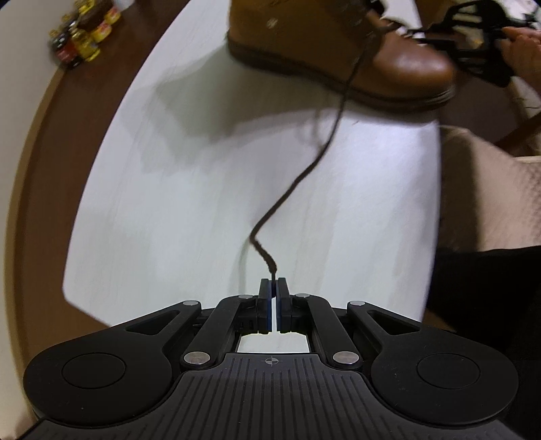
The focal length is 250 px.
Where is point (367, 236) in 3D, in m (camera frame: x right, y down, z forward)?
(0.092, 0.013, 0.231)

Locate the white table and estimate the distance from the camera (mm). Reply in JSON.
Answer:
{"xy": [203, 169], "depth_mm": 243}

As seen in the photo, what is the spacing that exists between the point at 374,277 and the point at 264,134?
6.99 inches

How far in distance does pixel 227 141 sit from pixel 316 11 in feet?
0.506

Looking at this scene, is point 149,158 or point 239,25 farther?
point 149,158

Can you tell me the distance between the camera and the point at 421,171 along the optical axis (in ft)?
0.791

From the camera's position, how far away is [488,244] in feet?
1.514

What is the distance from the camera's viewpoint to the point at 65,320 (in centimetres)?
81.8

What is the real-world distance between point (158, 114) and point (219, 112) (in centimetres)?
7.4

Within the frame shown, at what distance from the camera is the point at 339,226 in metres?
0.232

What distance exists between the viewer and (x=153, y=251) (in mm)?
230

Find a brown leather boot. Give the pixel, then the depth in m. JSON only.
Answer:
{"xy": [338, 44], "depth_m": 0.183}

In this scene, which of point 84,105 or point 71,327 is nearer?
point 71,327

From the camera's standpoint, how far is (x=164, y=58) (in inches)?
10.63

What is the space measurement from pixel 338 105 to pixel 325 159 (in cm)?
7.0

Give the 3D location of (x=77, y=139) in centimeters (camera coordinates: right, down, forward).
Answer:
(-96.0, -41.7, 94.4)

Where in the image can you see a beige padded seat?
(490,190)

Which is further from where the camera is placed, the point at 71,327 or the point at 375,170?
the point at 71,327

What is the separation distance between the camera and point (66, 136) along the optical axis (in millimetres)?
951

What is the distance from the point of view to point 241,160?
0.243 metres
